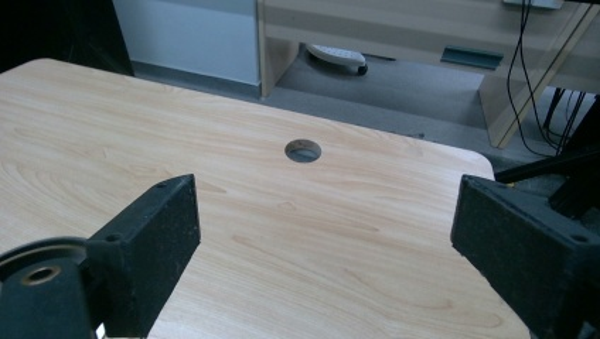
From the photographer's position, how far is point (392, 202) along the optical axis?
358 mm

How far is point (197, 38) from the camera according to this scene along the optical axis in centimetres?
148.0

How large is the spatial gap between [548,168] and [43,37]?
7.445 ft

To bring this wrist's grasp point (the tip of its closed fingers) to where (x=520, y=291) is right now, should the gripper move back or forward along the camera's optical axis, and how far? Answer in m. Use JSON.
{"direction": "back", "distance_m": 0.040}

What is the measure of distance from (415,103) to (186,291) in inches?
64.09

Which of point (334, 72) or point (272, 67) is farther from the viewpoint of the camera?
point (334, 72)

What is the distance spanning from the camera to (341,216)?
34.0cm

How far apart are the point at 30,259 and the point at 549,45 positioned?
60.06 inches

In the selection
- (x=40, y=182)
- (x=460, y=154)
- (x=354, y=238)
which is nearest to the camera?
(x=354, y=238)

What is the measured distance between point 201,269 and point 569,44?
4.697 ft

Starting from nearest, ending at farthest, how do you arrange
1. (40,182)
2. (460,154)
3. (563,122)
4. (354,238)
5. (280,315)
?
1. (280,315)
2. (354,238)
3. (40,182)
4. (460,154)
5. (563,122)

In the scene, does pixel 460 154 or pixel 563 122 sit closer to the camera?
pixel 460 154

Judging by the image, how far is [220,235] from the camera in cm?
31.5

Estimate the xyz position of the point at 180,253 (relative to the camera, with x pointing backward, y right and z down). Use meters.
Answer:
(-0.085, -0.033, 0.023)

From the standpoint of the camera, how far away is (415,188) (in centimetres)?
37.6

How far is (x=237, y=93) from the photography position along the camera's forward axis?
161.3cm

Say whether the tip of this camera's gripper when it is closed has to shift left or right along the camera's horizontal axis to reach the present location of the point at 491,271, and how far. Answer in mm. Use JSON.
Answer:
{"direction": "right", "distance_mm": 42}

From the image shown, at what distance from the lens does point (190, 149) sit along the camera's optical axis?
409 millimetres

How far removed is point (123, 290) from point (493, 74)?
4.864 ft

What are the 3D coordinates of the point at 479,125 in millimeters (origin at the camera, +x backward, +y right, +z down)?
(-1544, 906, -224)

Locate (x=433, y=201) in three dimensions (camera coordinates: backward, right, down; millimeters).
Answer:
(-363, 159, 38)

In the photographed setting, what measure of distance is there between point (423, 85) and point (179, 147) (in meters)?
1.723

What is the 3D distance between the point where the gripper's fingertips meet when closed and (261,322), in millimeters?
192

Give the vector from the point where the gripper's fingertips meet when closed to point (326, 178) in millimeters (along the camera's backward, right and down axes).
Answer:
(-270, 24, 5)

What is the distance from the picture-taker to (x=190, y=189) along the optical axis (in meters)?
0.091

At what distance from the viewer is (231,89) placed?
1.618m

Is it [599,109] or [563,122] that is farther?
[563,122]
